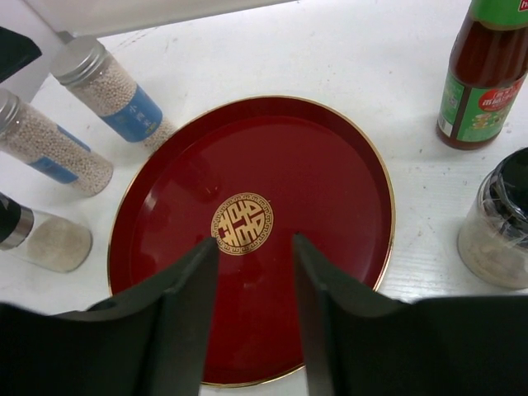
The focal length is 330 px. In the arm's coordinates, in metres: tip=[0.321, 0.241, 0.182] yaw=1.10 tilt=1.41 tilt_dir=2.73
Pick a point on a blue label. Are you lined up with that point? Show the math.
Blue label: pixel (138, 120)
Where the gripper would land if lowered straight down: (323, 310)
Gap right in the image ≈ -0.181 m
Gap up in the image ≈ 0.213 m
Image right, in the arm's axes = (cos(yaw), sin(yaw)) = (cos(1.10), sin(1.10)) = (0.454, 0.891)
Image up, in the arm's axes = (-sin(yaw), cos(yaw)) = (-0.891, 0.454)
Move = gap right × image right + gap up × image up = -0.181 × (0.454, 0.891) + 0.213 × (-0.891, 0.454) = (-0.272, -0.065) m
Target = tip + move = (0.321, 0.241) + (-0.272, -0.065) = (0.049, 0.176) m
Distance to move = √((-0.272)² + (-0.065)²) = 0.280 m
Lined up (within 0.02 m)? 0.280 ≥ 0.02, so no
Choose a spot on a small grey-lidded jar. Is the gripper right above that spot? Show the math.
Small grey-lidded jar: pixel (83, 66)
Where the gripper would land if lowered straight down: (323, 310)
Gap right in the image ≈ -0.182 m
Gap up in the image ≈ 0.212 m
Image right, in the arm's axes = (cos(yaw), sin(yaw)) = (cos(1.10), sin(1.10)) = (0.454, 0.891)
Image up, in the arm's axes = (-sin(yaw), cos(yaw)) = (-0.891, 0.454)
Move = gap right × image right + gap up × image up = -0.182 × (0.454, 0.891) + 0.212 × (-0.891, 0.454) = (-0.272, -0.066) m
Target = tip + move = (0.321, 0.241) + (-0.272, -0.066) = (0.049, 0.175) m
Distance to move = √((-0.272)² + (-0.066)²) = 0.280 m
Lined up (within 0.02 m)? 0.280 ≥ 0.02, so no
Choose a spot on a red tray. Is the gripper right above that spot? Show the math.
Red tray: pixel (261, 171)
Where the gripper would land if lowered straight down: (323, 310)
Gap right in the image ≈ -0.054 m
Gap up in the image ≈ 0.153 m
Image right, in the arm's axes = (cos(yaw), sin(yaw)) = (cos(1.10), sin(1.10)) = (0.454, 0.891)
Image up, in the arm's axes = (-sin(yaw), cos(yaw)) = (-0.891, 0.454)
Move = gap right × image right + gap up × image up = -0.054 × (0.454, 0.891) + 0.153 × (-0.891, 0.454) = (-0.161, 0.021) m
Target = tip + move = (0.321, 0.241) + (-0.161, 0.021) = (0.160, 0.262) m
Distance to move = √((-0.161)² + 0.021²) = 0.162 m
Lined up (within 0.02 m)? 0.162 ≥ 0.02, so no
